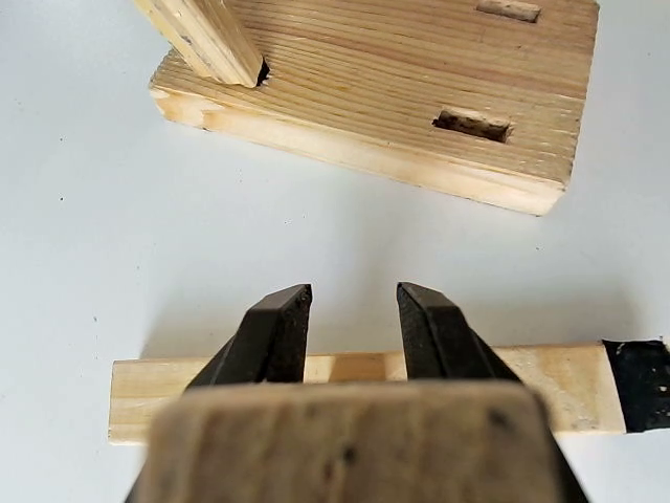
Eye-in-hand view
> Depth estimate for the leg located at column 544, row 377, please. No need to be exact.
About 12cm
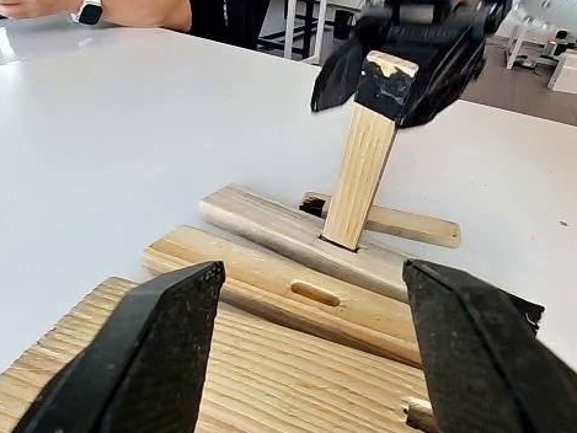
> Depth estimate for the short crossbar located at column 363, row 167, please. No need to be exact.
About 23cm
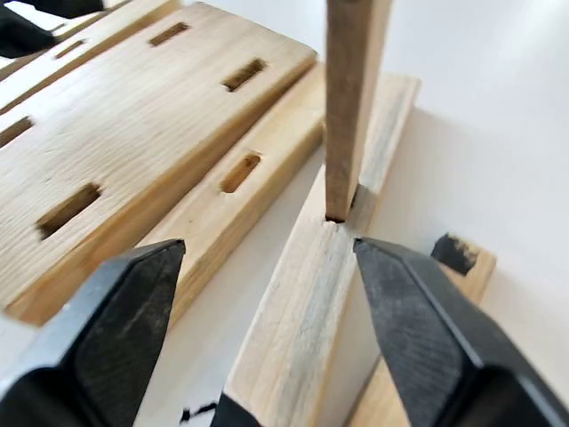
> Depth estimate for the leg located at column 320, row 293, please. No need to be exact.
About 11cm
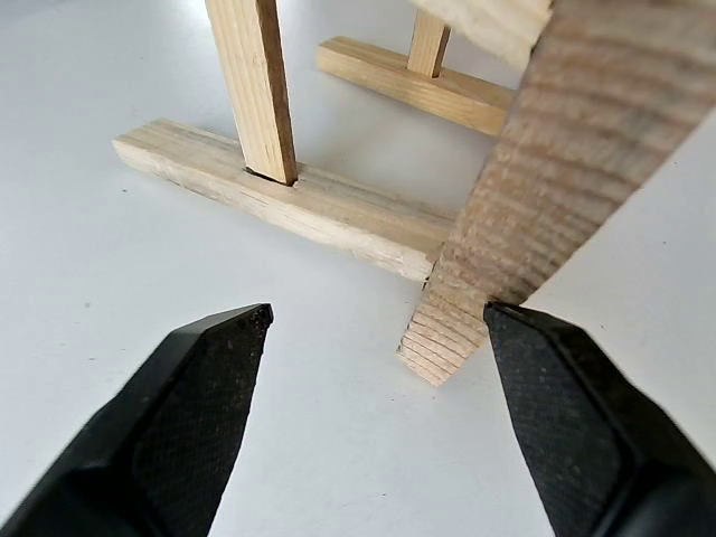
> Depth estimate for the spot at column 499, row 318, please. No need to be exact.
About 9cm
